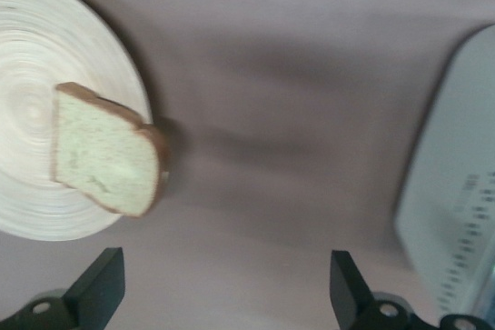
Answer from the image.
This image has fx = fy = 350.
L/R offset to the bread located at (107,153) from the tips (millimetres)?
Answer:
Approximately 138 mm to the left.
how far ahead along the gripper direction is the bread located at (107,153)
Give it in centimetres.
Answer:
Approximately 20 cm.
